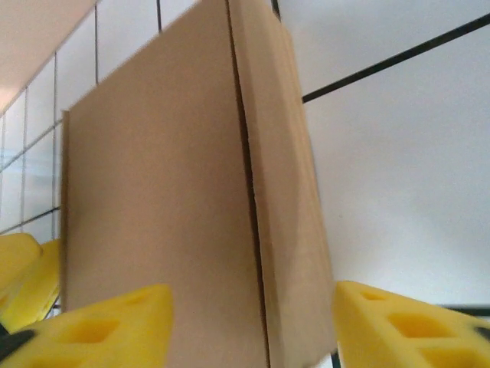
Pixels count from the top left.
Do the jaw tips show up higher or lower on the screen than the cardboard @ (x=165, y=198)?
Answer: lower
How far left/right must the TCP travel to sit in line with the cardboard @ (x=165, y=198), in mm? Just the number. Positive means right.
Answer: -36
